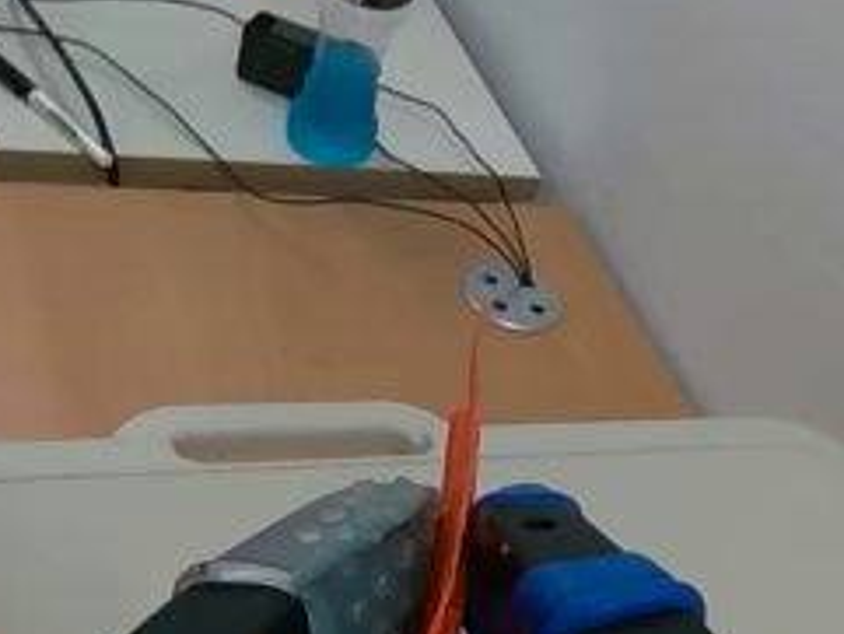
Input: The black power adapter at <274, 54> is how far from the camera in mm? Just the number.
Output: 1063
